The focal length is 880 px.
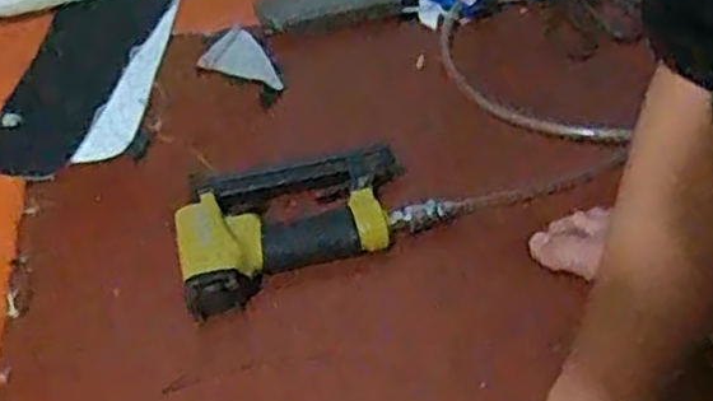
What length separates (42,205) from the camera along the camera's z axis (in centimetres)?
76.9

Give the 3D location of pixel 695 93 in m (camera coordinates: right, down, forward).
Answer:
(0.167, -0.053, 0.437)

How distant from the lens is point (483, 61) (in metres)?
0.911

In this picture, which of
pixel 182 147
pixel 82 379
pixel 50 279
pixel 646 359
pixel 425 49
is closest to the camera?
pixel 646 359

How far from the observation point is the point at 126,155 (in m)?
0.800

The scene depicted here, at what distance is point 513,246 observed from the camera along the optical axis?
720 millimetres

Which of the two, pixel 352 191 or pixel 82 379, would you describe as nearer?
pixel 82 379

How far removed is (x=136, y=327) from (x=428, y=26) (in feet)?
1.464

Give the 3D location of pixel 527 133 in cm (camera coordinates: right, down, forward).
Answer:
(15.5, -6.1, 80.0)

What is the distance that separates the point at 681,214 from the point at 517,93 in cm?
45.9

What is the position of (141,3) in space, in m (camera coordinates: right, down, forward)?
(-0.231, -0.213, 0.943)

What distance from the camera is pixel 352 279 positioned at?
2.331 feet

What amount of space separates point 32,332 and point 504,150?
43.0 cm

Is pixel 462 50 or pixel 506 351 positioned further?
pixel 462 50

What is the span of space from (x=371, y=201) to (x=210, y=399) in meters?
0.206

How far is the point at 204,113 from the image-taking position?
2.734 ft

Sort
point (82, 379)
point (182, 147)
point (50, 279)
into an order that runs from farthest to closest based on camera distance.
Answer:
point (182, 147) → point (50, 279) → point (82, 379)

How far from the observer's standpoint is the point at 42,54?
0.895 metres

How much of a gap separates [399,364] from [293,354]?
0.081m

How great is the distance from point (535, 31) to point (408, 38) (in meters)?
0.138

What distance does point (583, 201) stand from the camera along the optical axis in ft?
2.402

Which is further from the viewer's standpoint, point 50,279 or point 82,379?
point 50,279

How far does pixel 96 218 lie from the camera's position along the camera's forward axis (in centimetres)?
75.9
